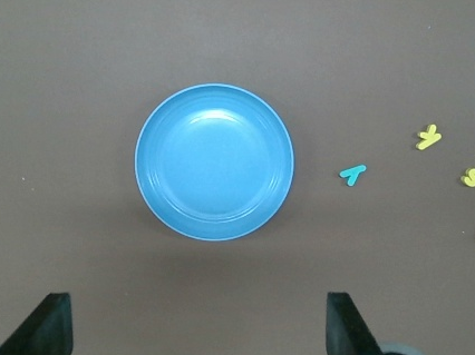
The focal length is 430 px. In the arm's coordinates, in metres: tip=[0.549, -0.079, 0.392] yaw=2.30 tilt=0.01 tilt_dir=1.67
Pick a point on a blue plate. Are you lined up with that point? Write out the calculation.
Blue plate: pixel (215, 150)
Where the gripper would land: (218, 158)
Error right in the image ≈ -0.003 m
Error up in the image ≈ 0.010 m
Image right, in the arm's axes = (cos(yaw), sin(yaw)) = (cos(2.30), sin(2.30)) = (-0.666, 0.746)
Image up, in the arm's axes = (-sin(yaw), cos(yaw)) = (-0.746, -0.666)
Move = error right × image right + error up × image up = -0.003 × (-0.666, 0.746) + 0.010 × (-0.746, -0.666) = (-0.005, -0.009) m
Goal = tip + move = (0.549, -0.079) + (-0.005, -0.009) = (0.544, -0.088) m
Length of the move = √((-0.005)² + (-0.009)²) = 0.010 m
Lined up (within 0.02 m)? 0.010 < 0.02, so yes
